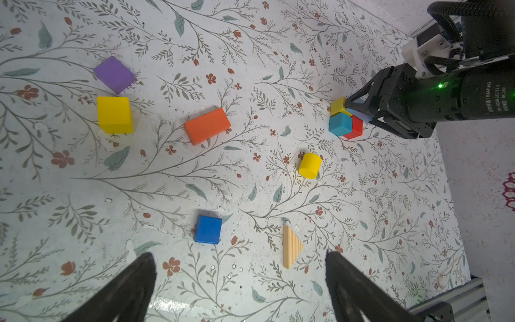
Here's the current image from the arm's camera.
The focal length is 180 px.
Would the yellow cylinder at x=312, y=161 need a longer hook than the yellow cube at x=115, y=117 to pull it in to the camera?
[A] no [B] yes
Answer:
B
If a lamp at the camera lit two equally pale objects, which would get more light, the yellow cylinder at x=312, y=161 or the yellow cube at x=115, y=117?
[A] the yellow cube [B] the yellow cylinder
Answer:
A
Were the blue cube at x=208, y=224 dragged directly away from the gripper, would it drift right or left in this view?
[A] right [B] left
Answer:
B
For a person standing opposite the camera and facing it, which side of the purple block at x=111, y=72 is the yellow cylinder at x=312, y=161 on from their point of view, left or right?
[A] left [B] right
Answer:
A
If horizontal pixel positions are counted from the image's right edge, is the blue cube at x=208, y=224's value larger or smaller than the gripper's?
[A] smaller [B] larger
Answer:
B
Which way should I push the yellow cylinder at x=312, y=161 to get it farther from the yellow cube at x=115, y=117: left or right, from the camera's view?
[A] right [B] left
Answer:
A
